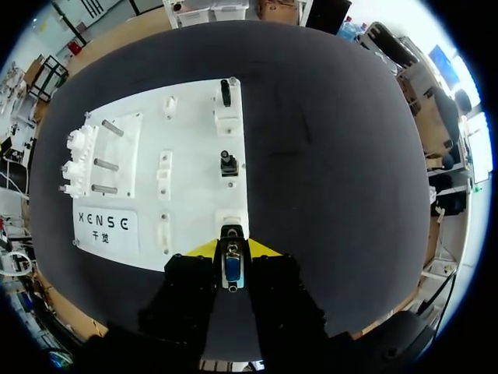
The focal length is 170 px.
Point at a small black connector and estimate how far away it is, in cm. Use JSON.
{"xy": [227, 164], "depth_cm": 15.4}
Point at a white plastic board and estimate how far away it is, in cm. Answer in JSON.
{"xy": [195, 117], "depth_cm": 19.0}
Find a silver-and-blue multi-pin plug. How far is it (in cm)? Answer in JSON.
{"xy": [232, 269], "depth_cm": 9.2}
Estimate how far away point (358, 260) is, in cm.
17.5
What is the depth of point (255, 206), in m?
0.184
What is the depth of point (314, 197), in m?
0.186
